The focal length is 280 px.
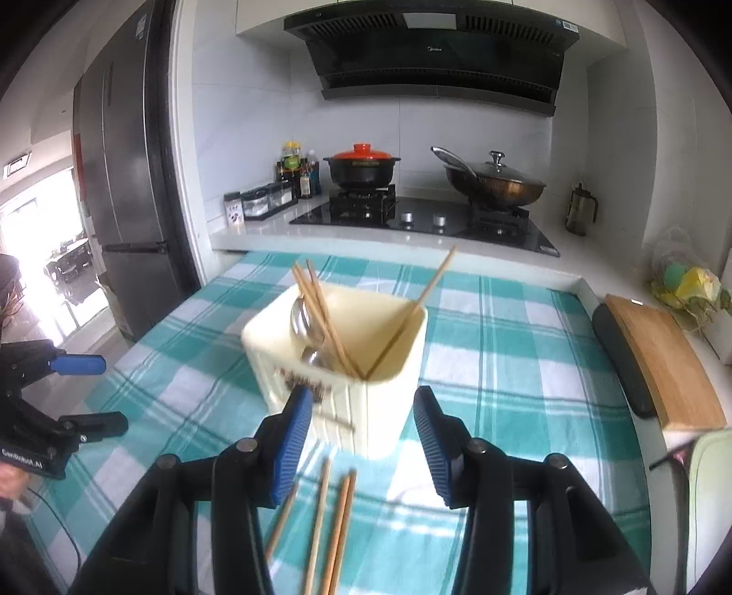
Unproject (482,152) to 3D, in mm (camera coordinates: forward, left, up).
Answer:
(876, -469, 634)

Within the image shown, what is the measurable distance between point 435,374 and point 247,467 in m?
0.335

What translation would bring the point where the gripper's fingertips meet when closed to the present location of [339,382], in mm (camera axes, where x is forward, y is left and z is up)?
(82, 18, -14)

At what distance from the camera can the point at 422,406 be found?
0.103 m

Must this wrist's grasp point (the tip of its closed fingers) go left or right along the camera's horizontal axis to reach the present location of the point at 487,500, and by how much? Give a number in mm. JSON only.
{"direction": "right", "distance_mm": 30}

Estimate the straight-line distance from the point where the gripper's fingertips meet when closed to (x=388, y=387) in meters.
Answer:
0.082

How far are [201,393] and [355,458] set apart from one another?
0.235 meters

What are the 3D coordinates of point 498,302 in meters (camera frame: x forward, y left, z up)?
(0.508, -0.270, 0.028)

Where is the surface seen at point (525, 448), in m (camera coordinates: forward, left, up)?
(0.261, -0.192, -0.153)

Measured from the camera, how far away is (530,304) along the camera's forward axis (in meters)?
0.499

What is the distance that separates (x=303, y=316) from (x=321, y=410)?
4.70 inches

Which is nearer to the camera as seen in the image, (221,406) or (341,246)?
(221,406)

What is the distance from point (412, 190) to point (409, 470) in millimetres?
1059

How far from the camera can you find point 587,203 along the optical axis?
70.1 centimetres

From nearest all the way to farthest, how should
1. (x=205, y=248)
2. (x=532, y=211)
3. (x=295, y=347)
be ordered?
(x=295, y=347)
(x=205, y=248)
(x=532, y=211)

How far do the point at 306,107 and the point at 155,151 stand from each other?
2.245 ft

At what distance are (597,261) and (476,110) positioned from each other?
0.698 meters

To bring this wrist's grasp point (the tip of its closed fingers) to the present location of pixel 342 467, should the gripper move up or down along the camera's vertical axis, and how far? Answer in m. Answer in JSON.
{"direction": "down", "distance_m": 0.123}

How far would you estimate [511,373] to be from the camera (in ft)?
1.183

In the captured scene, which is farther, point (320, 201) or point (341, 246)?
point (320, 201)

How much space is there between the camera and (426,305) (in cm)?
50.8

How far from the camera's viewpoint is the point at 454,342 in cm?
42.3

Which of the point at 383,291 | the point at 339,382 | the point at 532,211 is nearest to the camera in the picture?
the point at 339,382

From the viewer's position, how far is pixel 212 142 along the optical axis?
0.661 meters

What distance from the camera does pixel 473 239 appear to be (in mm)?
646

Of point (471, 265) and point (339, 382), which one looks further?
point (471, 265)

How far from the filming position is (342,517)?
216mm
